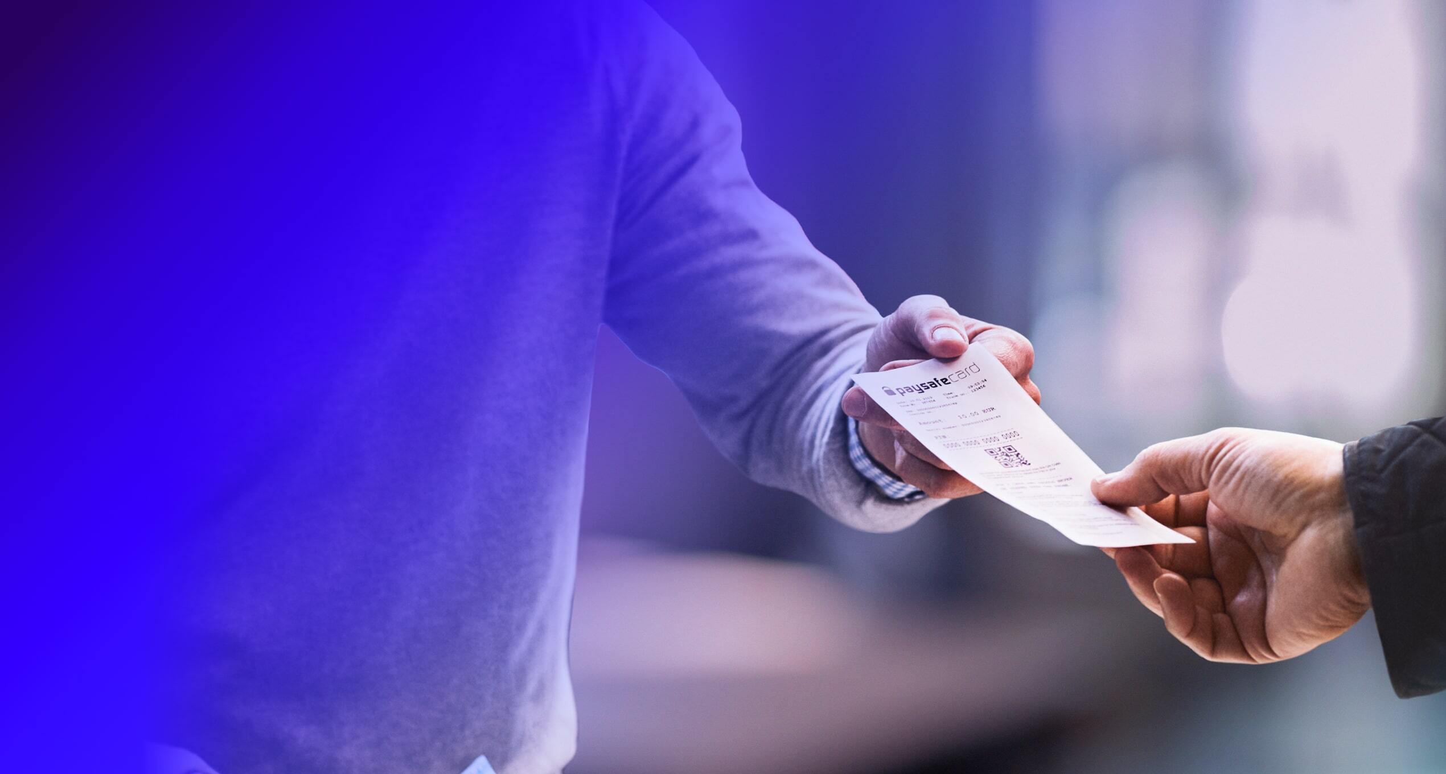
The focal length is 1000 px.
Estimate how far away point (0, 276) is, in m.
0.41
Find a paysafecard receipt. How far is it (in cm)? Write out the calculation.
Position in the image: (1007, 446)
Endpoints: (859, 374), (1192, 541)
Apparent span = √((1192 − 859)² + (541 − 374)²) = 373 px
Physical span ≈ 16.5 cm
Depth = focal length × physical span ÷ apparent span = 1000 × 16.5 ÷ 373 = 44.2 cm
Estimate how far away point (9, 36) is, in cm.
41.3
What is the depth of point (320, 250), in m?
0.47
